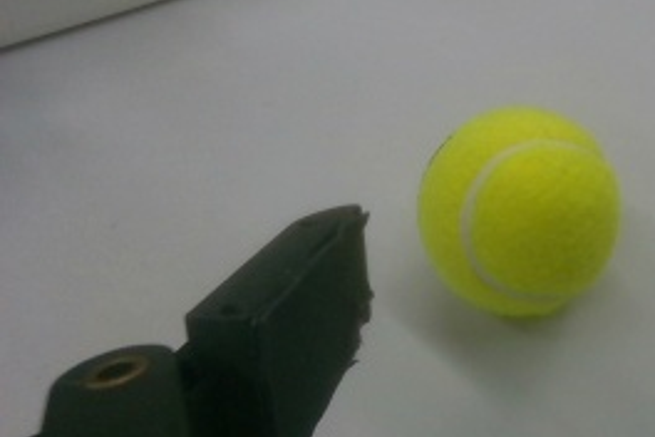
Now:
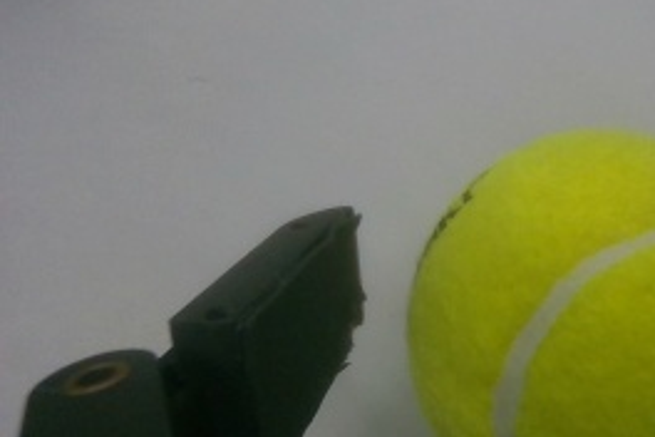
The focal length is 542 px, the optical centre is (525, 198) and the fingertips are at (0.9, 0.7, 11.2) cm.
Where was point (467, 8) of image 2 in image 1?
[455, 56]
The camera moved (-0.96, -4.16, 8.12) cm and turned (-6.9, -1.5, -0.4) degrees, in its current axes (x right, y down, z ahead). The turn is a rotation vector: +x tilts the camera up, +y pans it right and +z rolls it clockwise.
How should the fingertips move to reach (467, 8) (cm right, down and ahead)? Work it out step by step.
In image 1: (455, 56)
Lens distortion: small
With the camera's turn undone = (455, 56) rotated by (6.9, 1.5, 0.4) degrees = (468, -16)
Disparity in y = -16 - 8 = -24 px
Pixels from centre = -16 - 198 = -214 px
Depth = (focal length × move down - pixels from centre × move ahead) / disparity = (542 × (-4.16) - (-214) × 8.12) / (-24) = (-2254.72 - (-1737.68)) / (-24) = -517.04 / (-24) = 21.5 cm
Right of the camera = (x - centre x) × depth / focal length = (467 - 525) × 21.5 / 542 = -2.3 cm
Down from the camera = (y - centre y) × depth / focal length = (8 - 198) × 21.5 / 542 = -7.5 cm
Offset = (right, down, depth) - fingertips = (-2.3, -7.5, 21.5) - (0.9, 0.7, 11.2) = (-3.2, -8.2, 10.3) cm
Between the fingers? no
